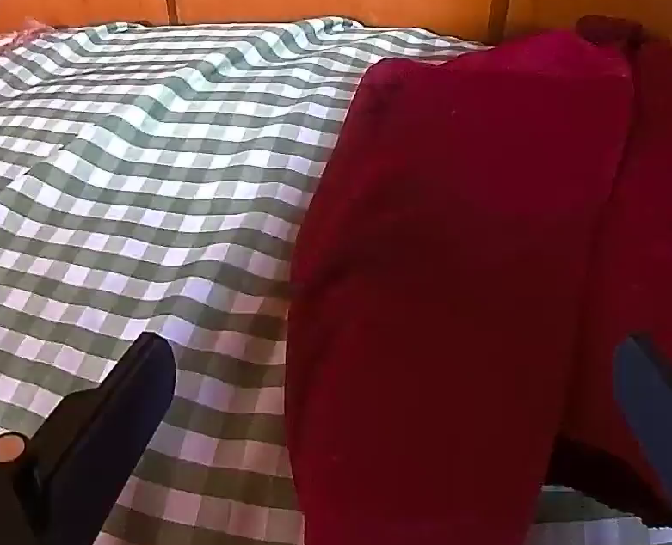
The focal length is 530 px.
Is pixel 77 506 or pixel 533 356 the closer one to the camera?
pixel 77 506

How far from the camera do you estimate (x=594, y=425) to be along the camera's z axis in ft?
0.571

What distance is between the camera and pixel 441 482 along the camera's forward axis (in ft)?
0.522

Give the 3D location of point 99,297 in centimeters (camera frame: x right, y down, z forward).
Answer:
(-13.0, 1.7, 27.1)

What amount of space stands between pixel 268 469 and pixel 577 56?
1.264 feet

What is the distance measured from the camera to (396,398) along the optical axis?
0.597 ft

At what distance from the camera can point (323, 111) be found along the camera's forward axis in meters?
0.372

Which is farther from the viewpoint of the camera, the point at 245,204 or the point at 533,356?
the point at 245,204

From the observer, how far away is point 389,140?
30.2cm

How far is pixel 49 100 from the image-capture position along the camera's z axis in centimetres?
40.5

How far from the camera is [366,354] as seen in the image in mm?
195

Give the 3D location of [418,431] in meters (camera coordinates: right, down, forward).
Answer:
(0.027, 0.055, 0.173)

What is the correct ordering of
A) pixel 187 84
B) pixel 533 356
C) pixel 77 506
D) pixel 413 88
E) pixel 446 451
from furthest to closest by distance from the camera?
1. pixel 187 84
2. pixel 413 88
3. pixel 533 356
4. pixel 446 451
5. pixel 77 506

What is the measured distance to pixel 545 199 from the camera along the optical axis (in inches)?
10.52

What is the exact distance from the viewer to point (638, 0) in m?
0.440

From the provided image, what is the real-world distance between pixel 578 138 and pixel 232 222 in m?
0.222

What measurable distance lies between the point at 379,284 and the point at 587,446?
10.6cm

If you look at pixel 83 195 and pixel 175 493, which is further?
pixel 83 195

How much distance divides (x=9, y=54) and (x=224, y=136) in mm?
346

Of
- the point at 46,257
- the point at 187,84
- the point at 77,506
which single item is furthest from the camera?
the point at 187,84

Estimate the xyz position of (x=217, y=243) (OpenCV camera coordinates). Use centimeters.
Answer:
(-6.8, -1.5, 29.6)

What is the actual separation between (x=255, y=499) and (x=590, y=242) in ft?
0.646
